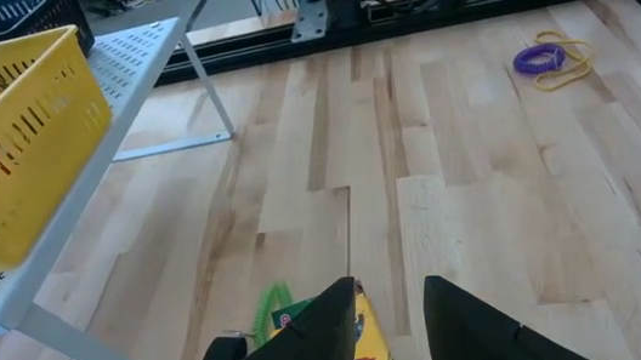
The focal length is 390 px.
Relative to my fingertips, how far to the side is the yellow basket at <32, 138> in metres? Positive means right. -0.178
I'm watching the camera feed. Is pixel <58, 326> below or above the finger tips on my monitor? below
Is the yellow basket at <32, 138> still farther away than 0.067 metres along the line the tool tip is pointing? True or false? true
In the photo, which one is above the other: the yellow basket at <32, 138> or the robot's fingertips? the yellow basket at <32, 138>
